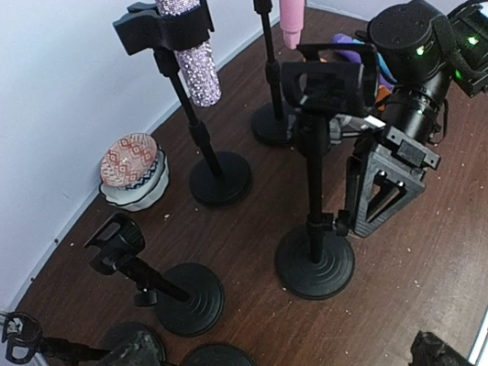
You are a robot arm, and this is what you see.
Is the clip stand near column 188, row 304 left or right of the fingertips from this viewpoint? Left.
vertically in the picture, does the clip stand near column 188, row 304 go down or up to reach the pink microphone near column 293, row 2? Up.
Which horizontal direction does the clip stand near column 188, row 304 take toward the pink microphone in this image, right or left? Right.
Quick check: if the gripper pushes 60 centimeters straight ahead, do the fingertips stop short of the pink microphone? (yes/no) No.
